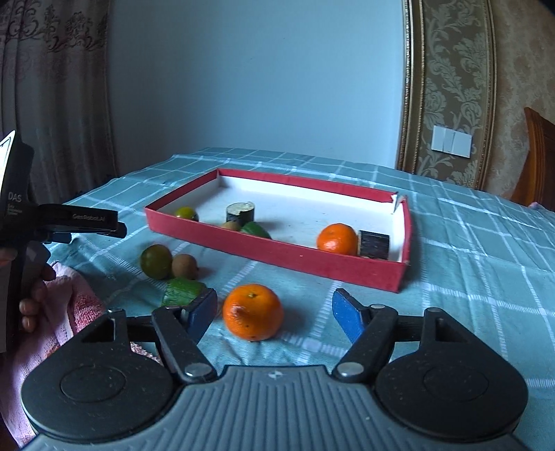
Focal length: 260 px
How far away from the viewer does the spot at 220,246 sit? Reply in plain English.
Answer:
The range from the camera to the spot at 220,246 is 28.2 centimetres.
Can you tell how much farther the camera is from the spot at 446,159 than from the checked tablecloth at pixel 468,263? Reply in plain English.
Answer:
The spot at 446,159 is more remote from the camera than the checked tablecloth at pixel 468,263 by 50.6 centimetres.
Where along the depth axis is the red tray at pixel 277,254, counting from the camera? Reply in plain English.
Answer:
By my estimate, the red tray at pixel 277,254 is 25.6 centimetres from the camera.
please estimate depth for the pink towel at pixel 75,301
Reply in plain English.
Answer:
From where the picture was taken, the pink towel at pixel 75,301 is about 17.7 centimetres away.
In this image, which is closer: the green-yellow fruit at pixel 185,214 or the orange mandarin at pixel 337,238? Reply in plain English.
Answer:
Depth-wise, of the green-yellow fruit at pixel 185,214 and the orange mandarin at pixel 337,238, the nearer is the orange mandarin.
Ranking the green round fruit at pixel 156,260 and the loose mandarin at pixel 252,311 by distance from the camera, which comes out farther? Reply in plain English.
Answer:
Of the green round fruit at pixel 156,260 and the loose mandarin at pixel 252,311, the one sitting further away is the green round fruit.
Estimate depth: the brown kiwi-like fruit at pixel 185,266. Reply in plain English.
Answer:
The brown kiwi-like fruit at pixel 185,266 sits 23.4 centimetres from the camera.
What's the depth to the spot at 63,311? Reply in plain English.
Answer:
The spot at 63,311 is at a depth of 16.5 centimetres.
